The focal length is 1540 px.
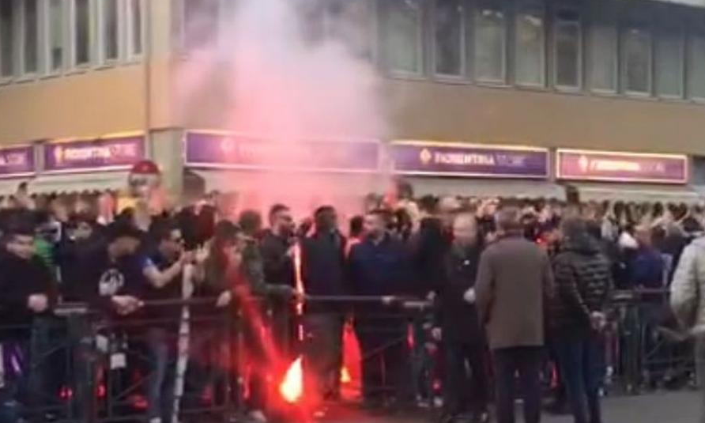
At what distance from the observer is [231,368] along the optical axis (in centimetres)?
1137

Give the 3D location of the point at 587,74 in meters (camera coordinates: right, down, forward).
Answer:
(4.40, -2.56, 28.73)

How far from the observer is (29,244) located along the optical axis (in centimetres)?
1020

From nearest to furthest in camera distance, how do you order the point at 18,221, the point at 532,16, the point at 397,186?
the point at 18,221 → the point at 397,186 → the point at 532,16

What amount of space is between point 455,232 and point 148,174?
8.98m

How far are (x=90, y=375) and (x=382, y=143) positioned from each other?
14853 millimetres

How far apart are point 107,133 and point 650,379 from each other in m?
12.6

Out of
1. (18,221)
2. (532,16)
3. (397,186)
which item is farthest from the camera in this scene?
(532,16)

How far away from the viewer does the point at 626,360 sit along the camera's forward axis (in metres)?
13.9

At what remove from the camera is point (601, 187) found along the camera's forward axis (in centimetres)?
2839

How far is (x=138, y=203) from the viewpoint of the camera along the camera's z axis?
12.6 meters

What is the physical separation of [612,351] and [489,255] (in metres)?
4.22

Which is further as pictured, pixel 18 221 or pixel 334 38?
pixel 334 38

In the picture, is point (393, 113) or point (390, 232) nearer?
point (390, 232)

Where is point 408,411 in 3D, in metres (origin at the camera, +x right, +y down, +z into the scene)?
(0.44, 1.59, 12.15)

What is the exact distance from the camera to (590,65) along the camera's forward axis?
28807 millimetres

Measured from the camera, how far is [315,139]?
23546 mm

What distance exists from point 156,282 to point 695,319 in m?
3.91

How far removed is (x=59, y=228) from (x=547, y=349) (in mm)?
4571

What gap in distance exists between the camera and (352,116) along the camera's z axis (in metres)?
24.7

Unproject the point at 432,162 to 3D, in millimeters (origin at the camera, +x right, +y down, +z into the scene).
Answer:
(1349, -823, 25827)

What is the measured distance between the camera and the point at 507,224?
10239 mm

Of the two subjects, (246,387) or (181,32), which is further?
(181,32)
